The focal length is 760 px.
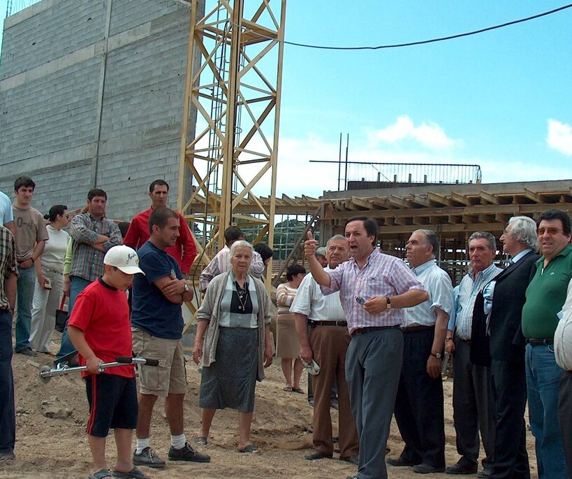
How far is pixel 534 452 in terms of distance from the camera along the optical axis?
738cm

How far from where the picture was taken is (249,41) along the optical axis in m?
17.9

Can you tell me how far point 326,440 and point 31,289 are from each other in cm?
367

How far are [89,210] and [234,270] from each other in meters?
1.92

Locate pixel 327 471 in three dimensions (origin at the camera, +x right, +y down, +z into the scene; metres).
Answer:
(0.33, 1.81, 5.94)

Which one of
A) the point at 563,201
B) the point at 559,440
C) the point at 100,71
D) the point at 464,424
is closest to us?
the point at 559,440

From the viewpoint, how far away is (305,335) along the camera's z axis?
632cm

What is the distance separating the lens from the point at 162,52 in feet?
59.7

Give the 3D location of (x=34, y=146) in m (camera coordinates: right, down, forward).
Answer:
(-7.36, -2.72, 22.30)

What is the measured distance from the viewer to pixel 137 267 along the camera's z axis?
5.03 m

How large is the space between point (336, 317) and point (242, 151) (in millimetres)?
11412

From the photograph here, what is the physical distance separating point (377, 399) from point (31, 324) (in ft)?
15.5

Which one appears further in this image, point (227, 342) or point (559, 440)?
point (227, 342)

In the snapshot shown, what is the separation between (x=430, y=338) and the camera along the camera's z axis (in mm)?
6323

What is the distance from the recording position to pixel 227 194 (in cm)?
1721

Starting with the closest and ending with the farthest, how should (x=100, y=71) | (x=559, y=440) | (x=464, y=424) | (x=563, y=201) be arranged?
(x=559, y=440)
(x=464, y=424)
(x=563, y=201)
(x=100, y=71)

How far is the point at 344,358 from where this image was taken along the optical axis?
6600 mm

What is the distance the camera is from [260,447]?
268 inches

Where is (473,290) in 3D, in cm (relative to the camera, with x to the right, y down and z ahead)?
(150, 41, 609)

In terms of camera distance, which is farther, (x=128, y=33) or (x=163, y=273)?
(x=128, y=33)

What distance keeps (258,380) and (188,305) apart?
32.4 feet

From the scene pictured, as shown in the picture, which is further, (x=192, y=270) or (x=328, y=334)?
(x=192, y=270)

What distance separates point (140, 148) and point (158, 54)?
7.49 ft
